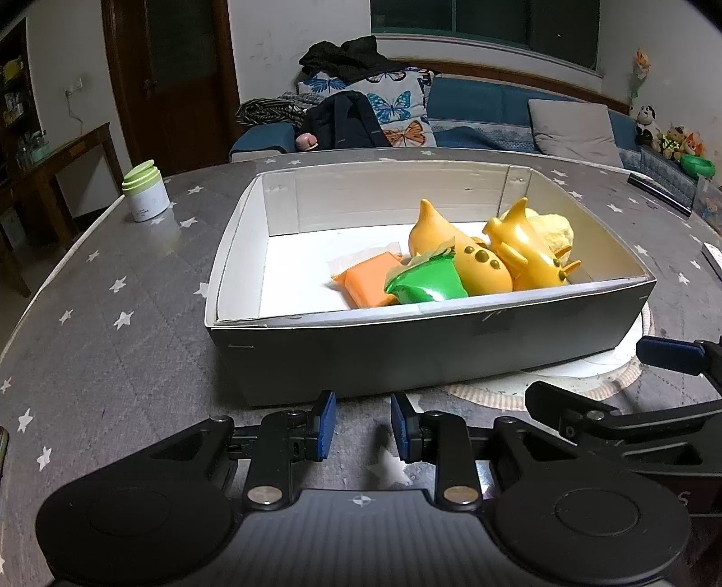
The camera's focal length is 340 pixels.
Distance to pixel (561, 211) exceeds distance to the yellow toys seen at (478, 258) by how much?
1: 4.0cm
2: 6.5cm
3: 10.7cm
2
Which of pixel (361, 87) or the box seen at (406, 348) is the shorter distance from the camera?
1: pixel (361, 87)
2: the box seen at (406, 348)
2
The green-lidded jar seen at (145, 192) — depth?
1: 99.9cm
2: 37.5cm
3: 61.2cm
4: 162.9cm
2
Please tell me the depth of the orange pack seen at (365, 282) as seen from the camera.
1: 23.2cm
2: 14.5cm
1
